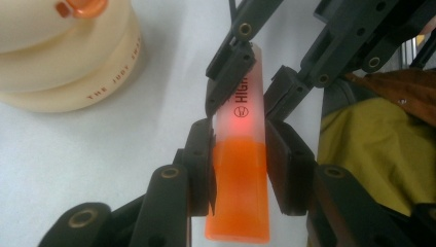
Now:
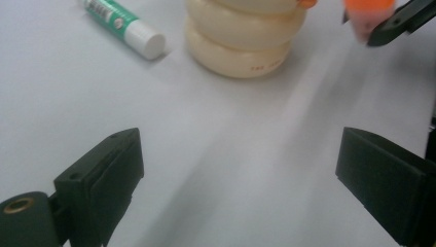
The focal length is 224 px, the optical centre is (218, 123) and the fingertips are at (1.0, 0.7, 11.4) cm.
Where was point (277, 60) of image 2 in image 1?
[122, 68]
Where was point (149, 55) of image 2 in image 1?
out of view
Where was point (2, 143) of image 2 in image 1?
out of view
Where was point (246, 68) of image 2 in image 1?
[82, 100]
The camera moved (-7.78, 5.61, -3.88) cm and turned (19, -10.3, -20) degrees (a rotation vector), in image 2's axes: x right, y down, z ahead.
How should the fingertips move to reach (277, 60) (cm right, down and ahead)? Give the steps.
Same point in image 1: (122, 68)
Lens distortion: small
With the camera's turn undone = (122, 68) rotated by (-19, 10.3, 20) degrees = (179, 123)
Parallax in x = 179 - 277 = -98 px
Pixels from centre = 179 - 218 = -39 px
Depth = (focal length × move right - pixels from centre × move ahead) / parallax = (224 × (-7.78) - (-39) × (-3.88)) / (-98) = (-1742.72 - 151.32) / (-98) = -1894.04 / (-98) = 19.3 cm
Right of the camera = (x - centre x) × depth / focal length = (277 - 218) × 19.3 / 224 = 5.1 cm
Down from the camera = (y - centre y) × depth / focal length = (60 - 123) × 19.3 / 224 = -5.4 cm
Offset = (right, down, depth) - fingertips = (5.1, -5.4, 19.3) - (1.0, 0.7, 11.4) = (4.1, -6.1, 7.9) cm
Between the fingers? no
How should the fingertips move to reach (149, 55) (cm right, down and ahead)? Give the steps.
Same point in image 1: out of view, so can't triangulate
Depth by eye ≈ 19.8 cm
Right of the camera = (x - centre x) × depth / focal length = (149 - 218) × 19.8 / 224 = -6.1 cm
Down from the camera = (y - centre y) × depth / focal length = (55 - 123) × 19.8 / 224 = -6.0 cm
Offset = (right, down, depth) - fingertips = (-6.1, -6.0, 19.8) - (1.0, 0.7, 11.4) = (-7.1, -6.7, 8.4) cm
Between the fingers? no
